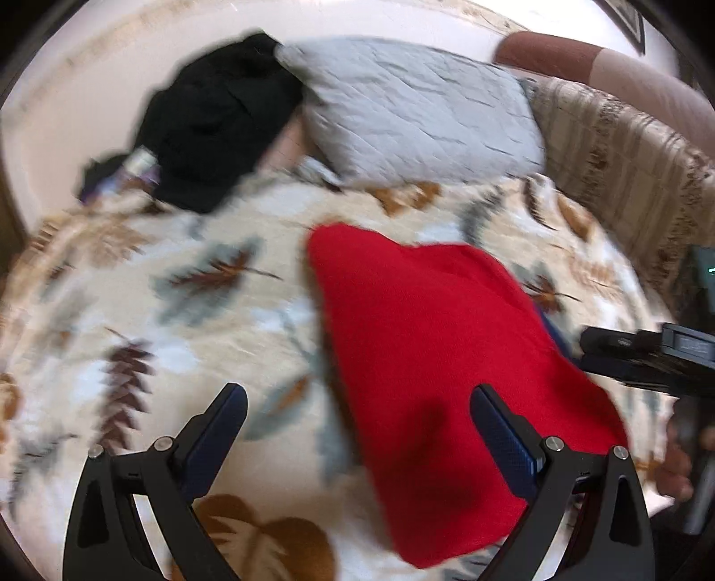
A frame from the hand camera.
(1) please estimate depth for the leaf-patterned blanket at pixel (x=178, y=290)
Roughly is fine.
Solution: It's roughly 26 cm from the lens.
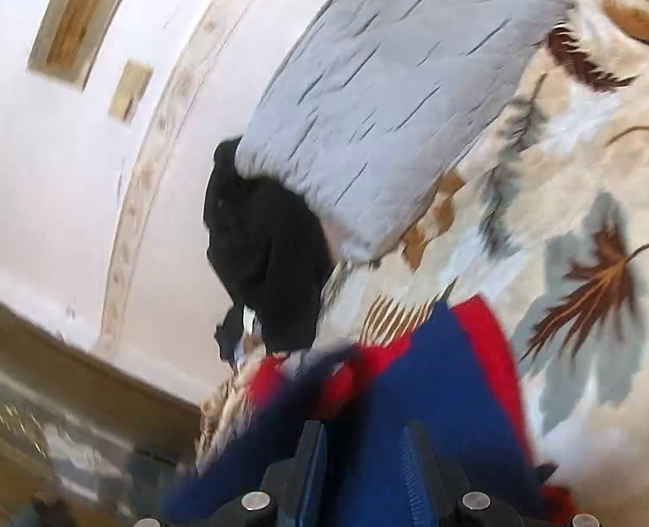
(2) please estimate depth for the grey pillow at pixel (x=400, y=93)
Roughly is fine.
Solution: It's roughly 43 cm from the lens.
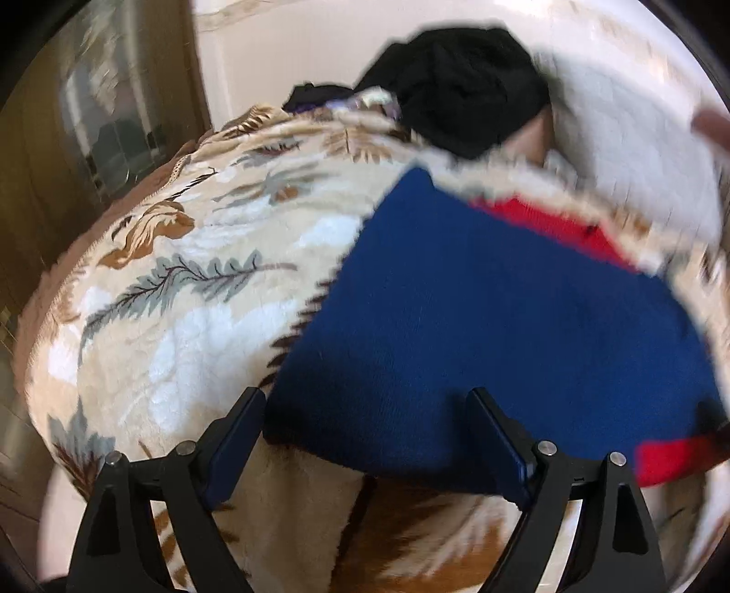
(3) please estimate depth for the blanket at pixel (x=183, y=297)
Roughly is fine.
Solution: It's roughly 18 cm from the lens.
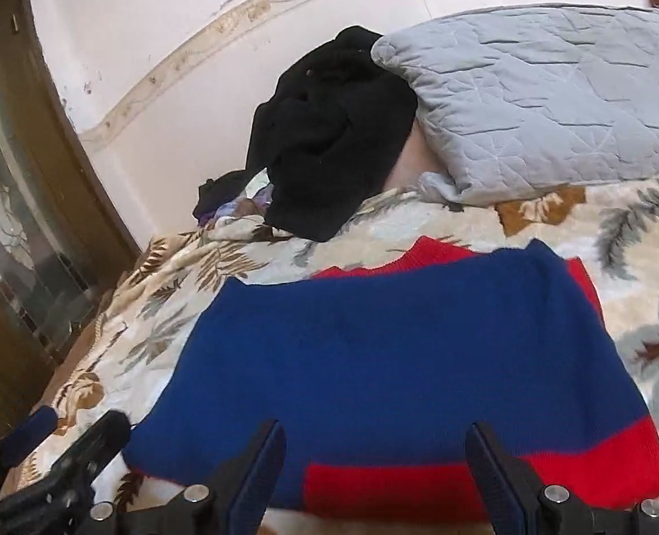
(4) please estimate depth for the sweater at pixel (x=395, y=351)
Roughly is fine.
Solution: It's roughly 24 cm from the lens.
